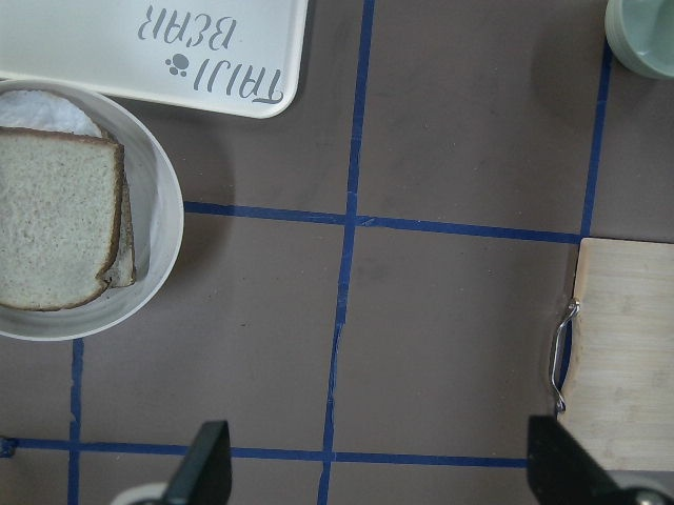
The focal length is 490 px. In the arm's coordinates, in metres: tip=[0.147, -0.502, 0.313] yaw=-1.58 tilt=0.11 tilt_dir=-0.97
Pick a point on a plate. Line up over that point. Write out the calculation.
Plate: pixel (158, 215)
Where the gripper would land: (323, 297)
Offset right in the image ≈ -0.147 m
Offset up in the image ≈ 0.082 m
Image right, in the arm's axes = (cos(yaw), sin(yaw)) = (cos(-1.58), sin(-1.58)) = (-0.009, -1.000)
Image up, in the arm's axes = (-sin(yaw), cos(yaw)) = (1.000, -0.009)
Move = offset right × image right + offset up × image up = -0.147 × (-0.009, -1.000) + 0.082 × (1.000, -0.009) = (0.083, 0.146) m
Target = tip + move = (0.147, -0.502) + (0.083, 0.146) = (0.230, -0.356) m
Length of the move = √(0.083² + 0.146²) = 0.168 m
Lined up already (within 0.02 m)? 0.168 ≥ 0.02, so no
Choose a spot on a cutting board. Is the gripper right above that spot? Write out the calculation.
Cutting board: pixel (618, 388)
Where the gripper would land: (323, 297)
Offset right in the image ≈ 0.299 m
Offset up in the image ≈ -0.102 m
Image right, in the arm's axes = (cos(yaw), sin(yaw)) = (cos(-1.58), sin(-1.58)) = (-0.009, -1.000)
Image up, in the arm's axes = (-sin(yaw), cos(yaw)) = (1.000, -0.009)
Move = offset right × image right + offset up × image up = 0.299 × (-0.009, -1.000) + (-0.102) × (1.000, -0.009) = (-0.105, -0.298) m
Target = tip + move = (0.147, -0.502) + (-0.105, -0.298) = (0.042, -0.800) m
Length of the move = √((-0.105)² + (-0.298)²) = 0.316 m
Lined up (within 0.02 m)? 0.316 ≥ 0.02, so no
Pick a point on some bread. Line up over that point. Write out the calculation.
Bread: pixel (59, 178)
Where the gripper would land: (323, 297)
Offset right in the image ≈ -0.212 m
Offset up in the image ≈ 0.111 m
Image right, in the arm's axes = (cos(yaw), sin(yaw)) = (cos(-1.58), sin(-1.58)) = (-0.009, -1.000)
Image up, in the arm's axes = (-sin(yaw), cos(yaw)) = (1.000, -0.009)
Move = offset right × image right + offset up × image up = -0.212 × (-0.009, -1.000) + 0.111 × (1.000, -0.009) = (0.113, 0.211) m
Target = tip + move = (0.147, -0.502) + (0.113, 0.211) = (0.260, -0.291) m
Length of the move = √(0.113² + 0.211²) = 0.239 m
Lined up already (within 0.02 m)? 0.239 ≥ 0.02, so no
